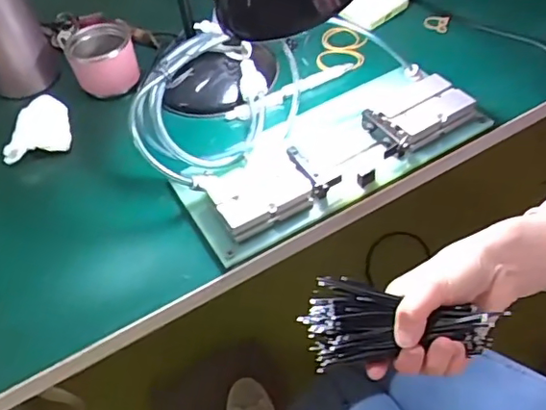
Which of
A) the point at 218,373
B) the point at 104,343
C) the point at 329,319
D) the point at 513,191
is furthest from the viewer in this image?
the point at 513,191

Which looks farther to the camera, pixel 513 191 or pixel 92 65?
pixel 513 191

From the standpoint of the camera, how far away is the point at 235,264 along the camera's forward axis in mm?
466

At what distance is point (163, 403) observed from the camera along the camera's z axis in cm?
108.4

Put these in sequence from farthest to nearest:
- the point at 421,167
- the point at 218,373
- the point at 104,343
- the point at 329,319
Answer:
the point at 218,373, the point at 421,167, the point at 104,343, the point at 329,319

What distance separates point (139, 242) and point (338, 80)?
271mm

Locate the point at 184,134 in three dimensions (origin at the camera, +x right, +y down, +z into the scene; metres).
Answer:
(-0.092, -0.073, 0.595)

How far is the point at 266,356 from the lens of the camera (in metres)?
1.150

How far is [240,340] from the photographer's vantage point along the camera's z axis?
1148 millimetres

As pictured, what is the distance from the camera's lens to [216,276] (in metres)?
0.464

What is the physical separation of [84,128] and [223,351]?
2.149 feet

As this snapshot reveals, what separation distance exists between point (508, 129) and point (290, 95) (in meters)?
0.215

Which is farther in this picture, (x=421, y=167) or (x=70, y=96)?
(x=70, y=96)

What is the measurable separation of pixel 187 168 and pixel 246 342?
0.688 meters

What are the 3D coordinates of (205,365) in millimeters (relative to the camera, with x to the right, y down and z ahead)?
(-132, 312, 1123)

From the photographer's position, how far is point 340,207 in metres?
0.491

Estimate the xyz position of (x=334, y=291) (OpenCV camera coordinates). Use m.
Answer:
(0.043, 0.060, 0.405)

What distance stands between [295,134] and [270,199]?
0.091 metres

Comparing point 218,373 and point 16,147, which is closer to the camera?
point 16,147

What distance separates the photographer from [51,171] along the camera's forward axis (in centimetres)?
57.7

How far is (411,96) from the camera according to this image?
54.3 centimetres

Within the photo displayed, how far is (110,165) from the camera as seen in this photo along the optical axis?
0.564 m

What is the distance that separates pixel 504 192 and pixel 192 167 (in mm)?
1064
